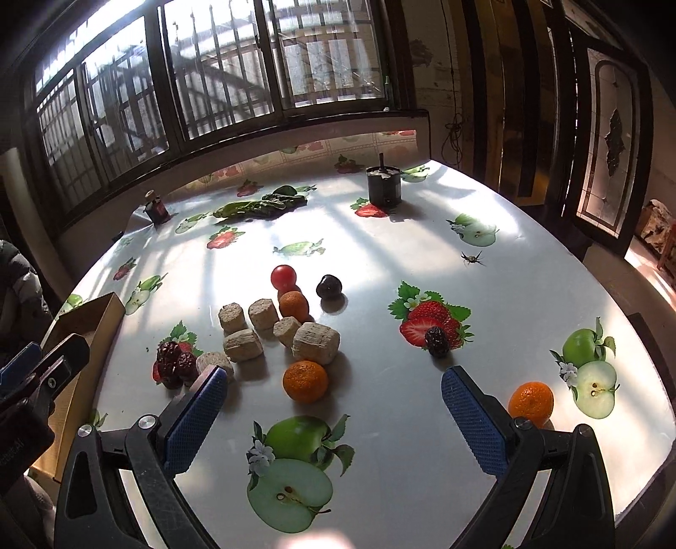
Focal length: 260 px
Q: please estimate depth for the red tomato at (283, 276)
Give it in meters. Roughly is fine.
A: 0.26 m.
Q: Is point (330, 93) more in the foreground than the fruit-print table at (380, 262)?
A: Nope.
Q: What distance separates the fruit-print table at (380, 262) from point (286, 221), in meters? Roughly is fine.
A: 0.19 m.
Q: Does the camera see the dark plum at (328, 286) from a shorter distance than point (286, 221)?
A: Yep.
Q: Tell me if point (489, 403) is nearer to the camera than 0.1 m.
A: Yep.
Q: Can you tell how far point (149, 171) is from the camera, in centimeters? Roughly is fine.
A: 111 cm.
